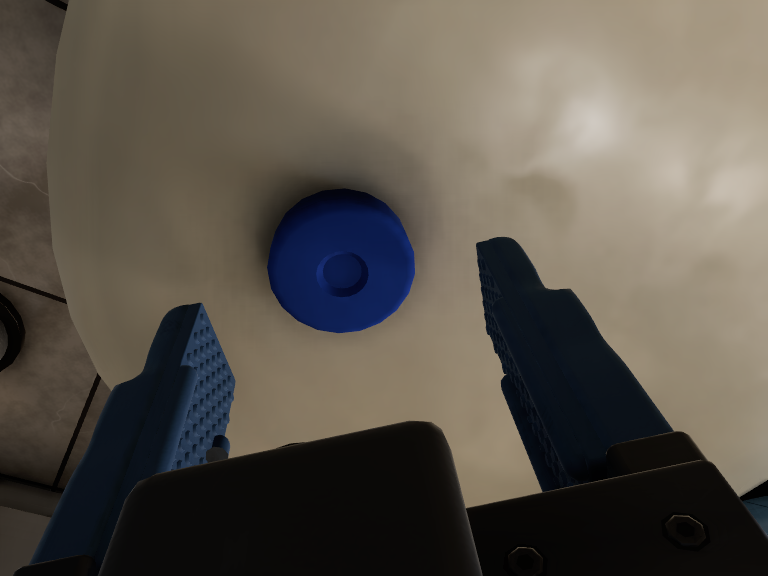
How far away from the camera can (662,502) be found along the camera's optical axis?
67 mm

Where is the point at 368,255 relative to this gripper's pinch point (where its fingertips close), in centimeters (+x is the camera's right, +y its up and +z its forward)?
(0.5, 1.7, 1.7)

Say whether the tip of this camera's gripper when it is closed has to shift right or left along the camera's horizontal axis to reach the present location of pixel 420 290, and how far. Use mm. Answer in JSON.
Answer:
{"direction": "right", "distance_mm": 22}

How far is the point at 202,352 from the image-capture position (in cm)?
14.2

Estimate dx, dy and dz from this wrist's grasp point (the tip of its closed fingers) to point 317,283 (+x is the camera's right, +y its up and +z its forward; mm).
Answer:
(-11, 9, 20)

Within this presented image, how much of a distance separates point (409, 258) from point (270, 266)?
0.04 m

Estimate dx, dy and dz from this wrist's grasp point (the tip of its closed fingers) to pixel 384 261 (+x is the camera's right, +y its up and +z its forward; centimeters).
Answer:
(0.9, 1.5, 1.8)

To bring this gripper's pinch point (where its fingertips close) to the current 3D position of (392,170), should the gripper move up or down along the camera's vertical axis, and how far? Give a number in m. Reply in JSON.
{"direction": "up", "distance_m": 0.043}

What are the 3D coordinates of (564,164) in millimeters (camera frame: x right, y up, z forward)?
(57, 39, 183)

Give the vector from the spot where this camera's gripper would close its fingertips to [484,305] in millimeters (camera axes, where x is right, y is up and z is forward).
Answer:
(36, 3, -5)

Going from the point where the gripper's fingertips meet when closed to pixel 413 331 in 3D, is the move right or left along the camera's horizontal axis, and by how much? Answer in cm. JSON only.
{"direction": "right", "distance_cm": 2.0}

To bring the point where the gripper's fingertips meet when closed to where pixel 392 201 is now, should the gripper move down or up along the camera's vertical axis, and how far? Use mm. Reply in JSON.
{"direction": "up", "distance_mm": 35}

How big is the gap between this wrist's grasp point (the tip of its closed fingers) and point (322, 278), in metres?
0.03

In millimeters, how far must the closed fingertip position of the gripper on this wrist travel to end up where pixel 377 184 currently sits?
46

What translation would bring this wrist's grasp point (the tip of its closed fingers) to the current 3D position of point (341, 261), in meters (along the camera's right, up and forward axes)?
(-0.004, 0.015, 0.019)

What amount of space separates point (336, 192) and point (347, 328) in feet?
0.14

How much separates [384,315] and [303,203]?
43 mm

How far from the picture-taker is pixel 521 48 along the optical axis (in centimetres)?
16.4

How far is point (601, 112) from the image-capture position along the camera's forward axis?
176 millimetres

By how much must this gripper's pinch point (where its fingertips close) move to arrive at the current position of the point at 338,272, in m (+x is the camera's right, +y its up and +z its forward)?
(-0.005, 0.012, 0.021)
